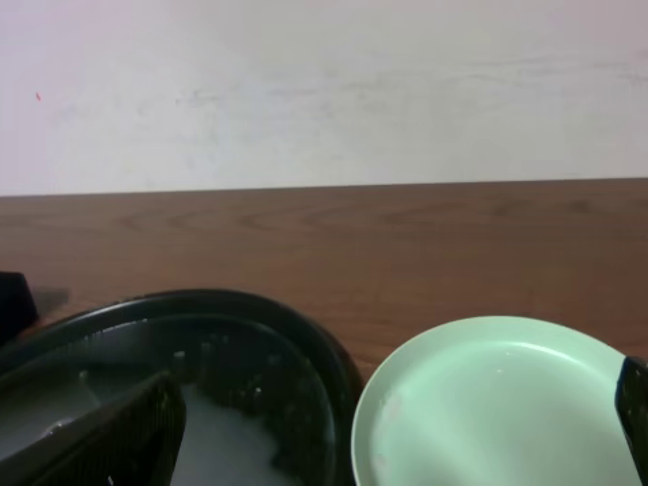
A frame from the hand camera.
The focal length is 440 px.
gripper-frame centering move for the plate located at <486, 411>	6.3 centimeters right and 14.4 centimeters down.
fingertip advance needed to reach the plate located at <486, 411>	13.8 centimeters.
